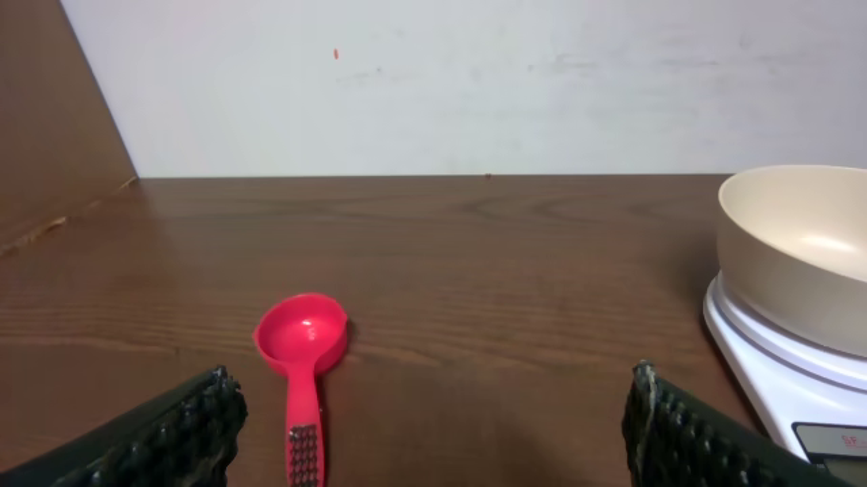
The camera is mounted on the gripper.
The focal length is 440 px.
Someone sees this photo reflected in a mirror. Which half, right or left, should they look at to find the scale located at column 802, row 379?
Left.

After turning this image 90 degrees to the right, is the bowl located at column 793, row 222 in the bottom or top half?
Bottom.

